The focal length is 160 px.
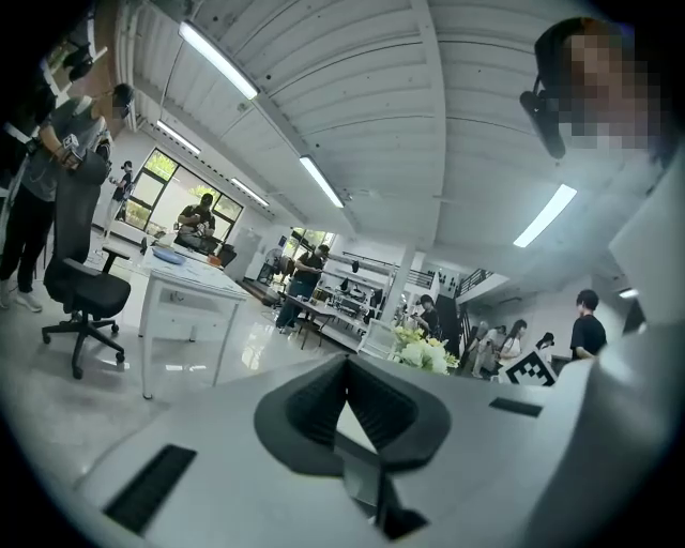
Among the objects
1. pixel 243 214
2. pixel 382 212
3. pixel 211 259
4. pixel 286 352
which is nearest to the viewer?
pixel 211 259

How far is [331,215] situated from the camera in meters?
4.146

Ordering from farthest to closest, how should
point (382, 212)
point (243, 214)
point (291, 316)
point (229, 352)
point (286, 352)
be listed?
point (243, 214)
point (382, 212)
point (291, 316)
point (286, 352)
point (229, 352)

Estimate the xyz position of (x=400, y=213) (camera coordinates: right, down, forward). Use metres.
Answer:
(1.150, -1.189, 2.944)

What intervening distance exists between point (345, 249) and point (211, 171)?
4935 millimetres

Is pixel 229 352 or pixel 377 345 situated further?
pixel 377 345

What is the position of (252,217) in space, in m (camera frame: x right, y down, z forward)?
(-2.972, -1.858, 4.750)

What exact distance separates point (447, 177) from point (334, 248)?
4.105 m

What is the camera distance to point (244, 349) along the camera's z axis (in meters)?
1.608

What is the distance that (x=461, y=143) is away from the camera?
3.889ft

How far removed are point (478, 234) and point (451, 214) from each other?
757 millimetres

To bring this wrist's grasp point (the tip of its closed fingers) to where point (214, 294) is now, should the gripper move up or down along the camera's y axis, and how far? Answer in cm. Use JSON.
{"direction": "down", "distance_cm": 6.4}

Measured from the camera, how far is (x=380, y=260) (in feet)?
16.941

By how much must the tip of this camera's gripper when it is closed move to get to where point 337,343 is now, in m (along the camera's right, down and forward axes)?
(-0.105, 1.443, 3.203)

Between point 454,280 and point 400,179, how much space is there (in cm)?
484.4

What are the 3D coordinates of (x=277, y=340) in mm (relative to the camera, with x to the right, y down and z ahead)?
(-980, 1021, 2250)

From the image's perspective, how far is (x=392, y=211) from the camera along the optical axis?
2988mm

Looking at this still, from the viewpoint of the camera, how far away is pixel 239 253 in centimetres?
461.8

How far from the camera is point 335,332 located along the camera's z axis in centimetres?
323.1

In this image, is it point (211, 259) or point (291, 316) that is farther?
point (291, 316)

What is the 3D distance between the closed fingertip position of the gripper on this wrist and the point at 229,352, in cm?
192.2

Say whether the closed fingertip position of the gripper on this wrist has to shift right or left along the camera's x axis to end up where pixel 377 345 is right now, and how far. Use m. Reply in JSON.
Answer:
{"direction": "right", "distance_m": 0.465}

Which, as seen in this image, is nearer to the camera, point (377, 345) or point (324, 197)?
point (377, 345)

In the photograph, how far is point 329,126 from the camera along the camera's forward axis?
1633mm

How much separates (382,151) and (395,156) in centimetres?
18.1

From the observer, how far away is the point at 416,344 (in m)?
0.456

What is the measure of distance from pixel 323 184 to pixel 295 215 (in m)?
2.332
